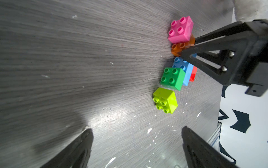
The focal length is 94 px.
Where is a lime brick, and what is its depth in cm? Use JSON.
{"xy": [166, 97], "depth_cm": 14.3}
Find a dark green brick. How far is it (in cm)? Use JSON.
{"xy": [172, 78], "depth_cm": 15.3}
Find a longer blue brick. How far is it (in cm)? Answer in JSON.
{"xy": [187, 75], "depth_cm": 16.6}
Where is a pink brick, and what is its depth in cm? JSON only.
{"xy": [180, 29], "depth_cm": 15.2}
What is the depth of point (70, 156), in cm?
6.5
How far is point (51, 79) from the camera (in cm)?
8.2
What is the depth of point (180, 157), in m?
0.270
